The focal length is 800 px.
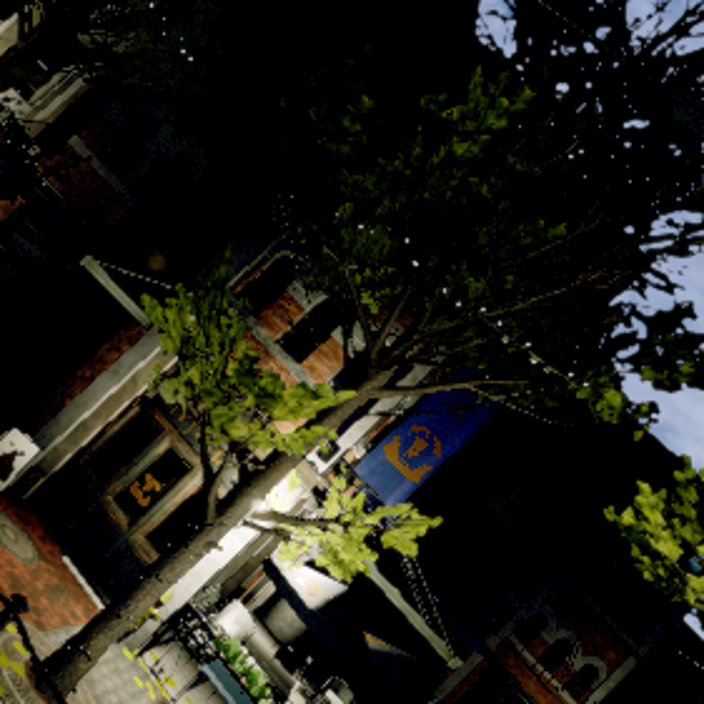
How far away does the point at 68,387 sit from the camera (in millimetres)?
11742

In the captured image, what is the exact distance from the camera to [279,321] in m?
11.9

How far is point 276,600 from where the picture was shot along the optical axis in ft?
72.7

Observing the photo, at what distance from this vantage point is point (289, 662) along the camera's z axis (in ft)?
49.5

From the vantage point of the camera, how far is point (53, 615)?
9.31m

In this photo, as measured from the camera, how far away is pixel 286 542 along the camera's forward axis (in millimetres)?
9346

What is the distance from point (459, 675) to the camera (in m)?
26.1

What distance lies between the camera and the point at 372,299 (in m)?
9.19

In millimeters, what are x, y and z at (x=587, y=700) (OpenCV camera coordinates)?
(6389, 9887, 24791)

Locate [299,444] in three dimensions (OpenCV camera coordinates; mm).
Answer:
(-553, 825, 7349)

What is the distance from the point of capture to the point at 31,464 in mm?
11387

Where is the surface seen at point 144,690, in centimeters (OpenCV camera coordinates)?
(-272, 425, 1004)
